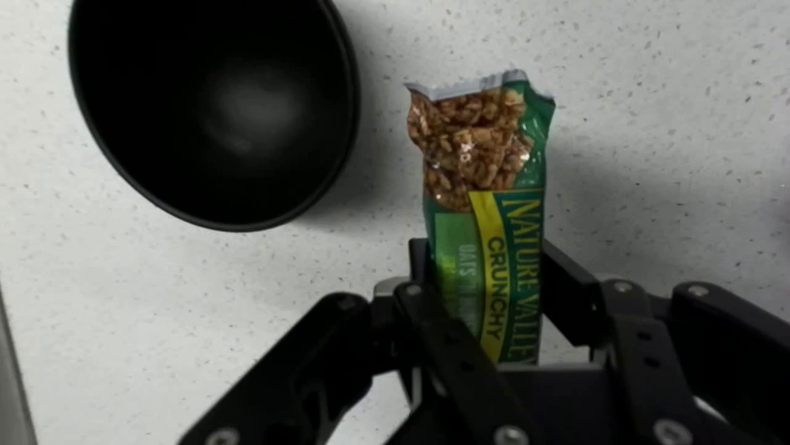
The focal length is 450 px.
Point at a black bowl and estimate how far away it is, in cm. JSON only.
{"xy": [218, 81], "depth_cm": 23.4}
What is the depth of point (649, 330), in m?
0.100
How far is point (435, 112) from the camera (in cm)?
14.3
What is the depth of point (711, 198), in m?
0.233
